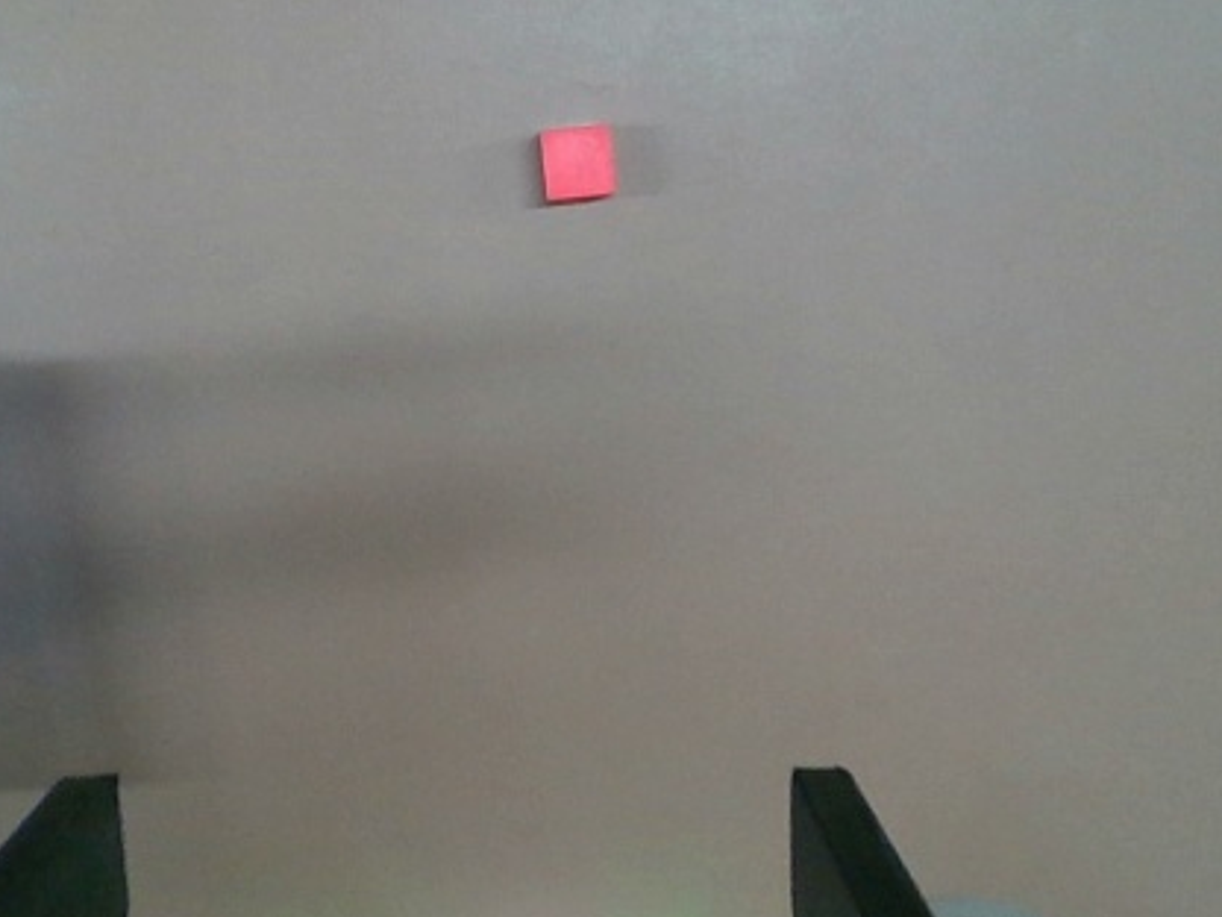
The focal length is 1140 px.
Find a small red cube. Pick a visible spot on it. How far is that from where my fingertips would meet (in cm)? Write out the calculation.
Where the fingertips would meet: at (457, 792), depth ~ 16.4 cm
Small red cube: at (580, 160), depth ~ 57.2 cm
Ahead = object depth - fingertip depth = 57.2 - 16.4 = 40.8 cm
Right of the fingertips ~ 3.5 cm
Down from the fingertips ~ -16.9 cm
Straight-line distance = sqrt(ahead**2 + right**2 + down**2) = sqrt(40.8**2 + 3.5**2 + (-16.9)**2) = 44.3 cm
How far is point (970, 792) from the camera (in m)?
0.67
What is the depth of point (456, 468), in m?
0.64
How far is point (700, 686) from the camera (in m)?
0.67
